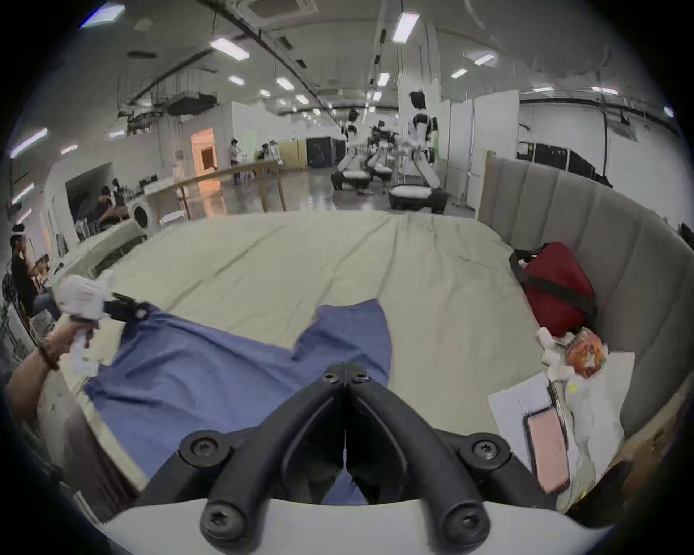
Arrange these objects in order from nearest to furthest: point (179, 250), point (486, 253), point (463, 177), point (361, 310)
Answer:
point (361, 310)
point (486, 253)
point (179, 250)
point (463, 177)

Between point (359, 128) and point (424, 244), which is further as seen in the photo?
point (359, 128)

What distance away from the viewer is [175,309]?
0.39 metres

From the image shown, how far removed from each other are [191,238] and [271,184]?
5.25 metres

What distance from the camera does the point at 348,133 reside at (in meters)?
2.94

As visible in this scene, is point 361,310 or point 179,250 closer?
point 361,310

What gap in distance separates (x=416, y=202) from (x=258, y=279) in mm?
2114

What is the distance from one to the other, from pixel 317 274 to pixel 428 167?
2.24m

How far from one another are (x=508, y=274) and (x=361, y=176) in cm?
340.2

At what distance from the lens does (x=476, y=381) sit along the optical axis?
255 millimetres

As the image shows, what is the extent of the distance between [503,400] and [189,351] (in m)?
0.55

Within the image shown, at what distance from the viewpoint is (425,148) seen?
1.84 m

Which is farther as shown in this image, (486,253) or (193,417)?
(486,253)

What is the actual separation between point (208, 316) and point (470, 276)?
649 millimetres

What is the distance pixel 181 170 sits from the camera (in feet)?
16.72

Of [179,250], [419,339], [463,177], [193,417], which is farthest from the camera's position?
[463,177]

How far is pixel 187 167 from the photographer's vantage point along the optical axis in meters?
5.18

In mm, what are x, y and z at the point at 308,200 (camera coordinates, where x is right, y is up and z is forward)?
(-653, 1309, 3272)

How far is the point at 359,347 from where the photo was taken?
305 mm

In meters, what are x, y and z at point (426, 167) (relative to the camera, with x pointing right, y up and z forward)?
(0.921, 1.286, 2.047)

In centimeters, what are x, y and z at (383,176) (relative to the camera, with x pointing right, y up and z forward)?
(82.6, 229.6, 422.4)

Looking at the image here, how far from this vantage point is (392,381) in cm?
27.4

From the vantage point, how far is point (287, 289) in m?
0.46
